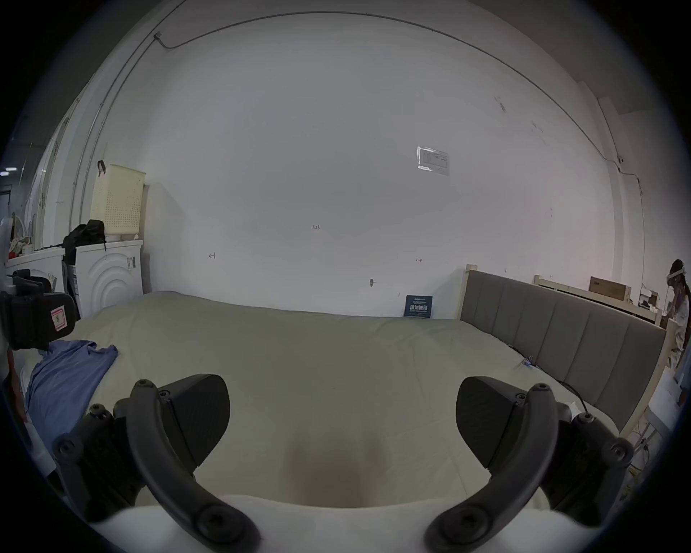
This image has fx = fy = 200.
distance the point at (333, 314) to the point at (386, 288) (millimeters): 334
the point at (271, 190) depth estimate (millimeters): 1037
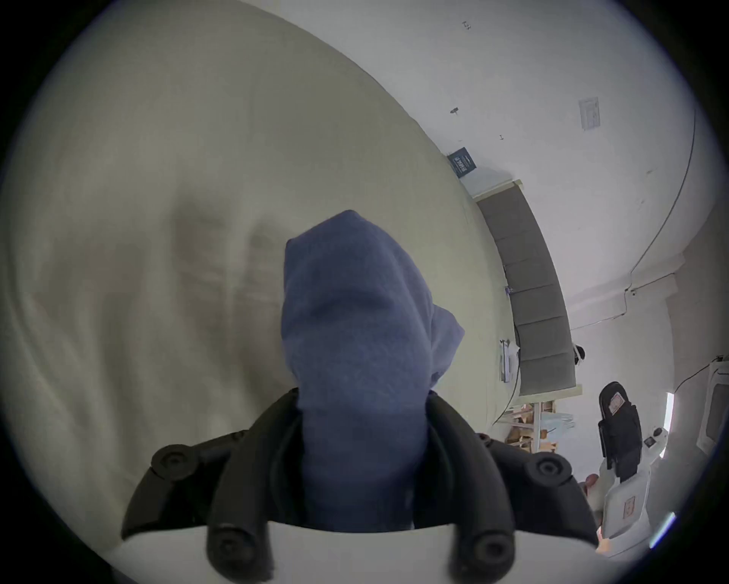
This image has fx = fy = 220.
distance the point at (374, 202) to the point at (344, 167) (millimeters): 57
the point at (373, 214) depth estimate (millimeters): 242
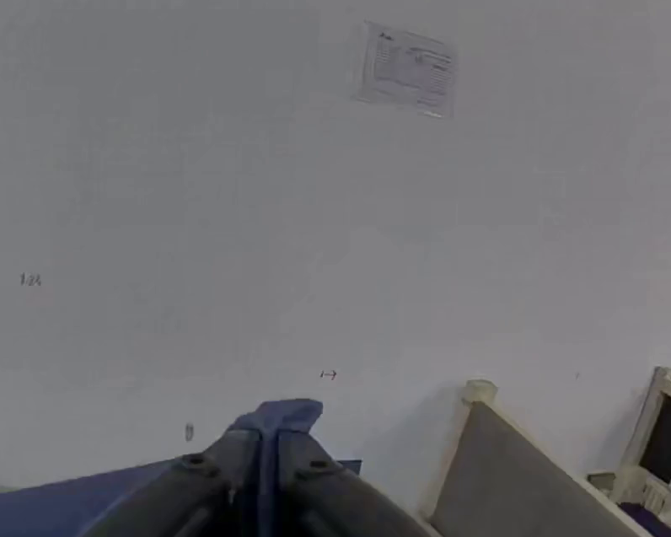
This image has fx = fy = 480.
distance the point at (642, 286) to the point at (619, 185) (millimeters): 333
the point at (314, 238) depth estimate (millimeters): 913
